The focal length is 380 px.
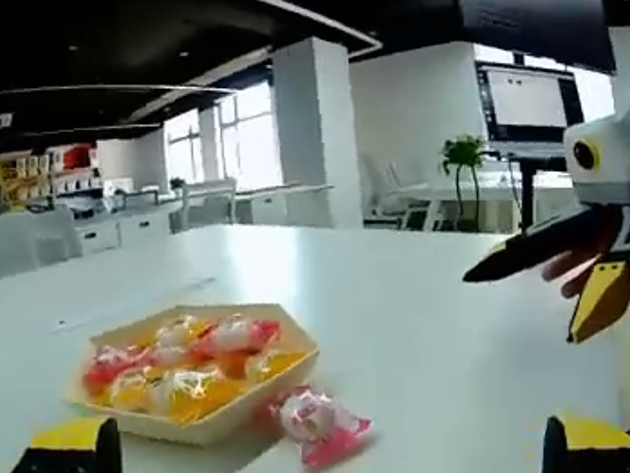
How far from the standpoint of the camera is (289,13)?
3.542 meters

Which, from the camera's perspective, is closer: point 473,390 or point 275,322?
point 473,390

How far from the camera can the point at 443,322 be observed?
359mm

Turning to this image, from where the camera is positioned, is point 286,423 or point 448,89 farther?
point 448,89

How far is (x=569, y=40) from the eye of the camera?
2.377 ft

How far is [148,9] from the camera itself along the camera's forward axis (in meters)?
2.910

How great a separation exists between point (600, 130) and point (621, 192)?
0.047 metres

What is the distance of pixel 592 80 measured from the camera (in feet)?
10.261

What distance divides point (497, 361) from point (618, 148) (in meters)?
0.189

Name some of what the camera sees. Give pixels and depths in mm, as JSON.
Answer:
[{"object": "shallow tan bowl", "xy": [213, 426], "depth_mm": 196}, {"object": "white table", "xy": [444, 336], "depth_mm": 330}]

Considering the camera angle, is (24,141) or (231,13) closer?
(231,13)

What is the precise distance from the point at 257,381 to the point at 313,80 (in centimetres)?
424.5

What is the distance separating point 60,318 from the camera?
462mm

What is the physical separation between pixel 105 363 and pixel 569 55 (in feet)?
3.611

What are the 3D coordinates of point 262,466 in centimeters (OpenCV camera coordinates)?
(-3.2, 13.3, 19.1)

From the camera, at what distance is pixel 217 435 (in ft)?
0.667

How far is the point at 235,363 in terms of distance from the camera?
27.7 centimetres

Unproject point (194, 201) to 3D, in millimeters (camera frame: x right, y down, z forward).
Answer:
(-944, -273, 2856)
